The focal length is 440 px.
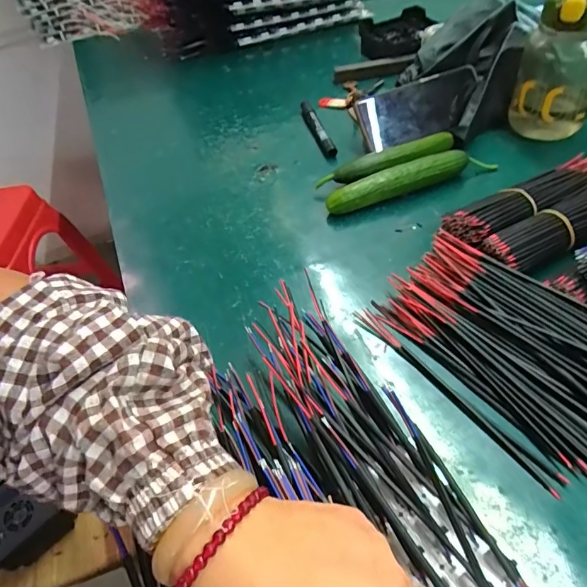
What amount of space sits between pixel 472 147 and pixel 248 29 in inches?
20.76

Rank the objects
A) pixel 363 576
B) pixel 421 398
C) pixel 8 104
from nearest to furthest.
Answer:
pixel 363 576 < pixel 421 398 < pixel 8 104

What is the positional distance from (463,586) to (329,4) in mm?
924

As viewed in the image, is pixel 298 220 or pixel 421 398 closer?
pixel 421 398

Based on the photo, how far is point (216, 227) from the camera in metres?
0.500

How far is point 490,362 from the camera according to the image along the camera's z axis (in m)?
0.346

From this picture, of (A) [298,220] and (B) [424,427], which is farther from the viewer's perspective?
(A) [298,220]

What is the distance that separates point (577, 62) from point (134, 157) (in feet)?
2.811

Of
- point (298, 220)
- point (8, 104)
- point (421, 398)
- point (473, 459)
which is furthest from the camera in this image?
point (8, 104)

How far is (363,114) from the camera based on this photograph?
21.56 inches

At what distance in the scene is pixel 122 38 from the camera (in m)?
0.915

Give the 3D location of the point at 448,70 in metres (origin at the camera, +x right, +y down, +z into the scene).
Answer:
(0.199, -0.286, 0.568)

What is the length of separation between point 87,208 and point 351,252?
1264 mm

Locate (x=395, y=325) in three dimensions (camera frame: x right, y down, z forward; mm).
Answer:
(88, 28, 381)

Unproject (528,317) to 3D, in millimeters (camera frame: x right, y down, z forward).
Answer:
(184, 19, 348)

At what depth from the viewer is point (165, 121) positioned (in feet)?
3.094

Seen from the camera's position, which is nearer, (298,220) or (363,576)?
(363,576)

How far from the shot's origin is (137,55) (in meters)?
0.901

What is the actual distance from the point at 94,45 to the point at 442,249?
36.07 inches

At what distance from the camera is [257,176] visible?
55.6 centimetres

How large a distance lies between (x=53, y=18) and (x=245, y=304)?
0.888 m

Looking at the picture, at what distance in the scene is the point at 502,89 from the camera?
1.849 feet

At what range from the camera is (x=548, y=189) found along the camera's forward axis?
0.440 m
